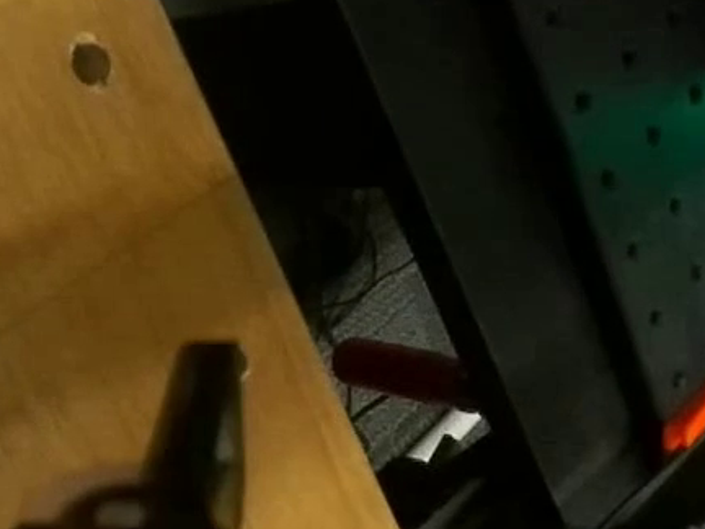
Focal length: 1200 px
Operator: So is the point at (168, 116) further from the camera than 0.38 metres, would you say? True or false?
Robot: False
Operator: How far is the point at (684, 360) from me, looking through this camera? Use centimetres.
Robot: 40 centimetres
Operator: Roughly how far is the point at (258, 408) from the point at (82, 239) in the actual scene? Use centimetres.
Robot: 7 centimetres
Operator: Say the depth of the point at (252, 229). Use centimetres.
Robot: 30 centimetres
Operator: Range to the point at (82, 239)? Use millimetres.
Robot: 270 millimetres
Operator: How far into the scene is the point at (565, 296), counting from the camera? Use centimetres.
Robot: 37 centimetres
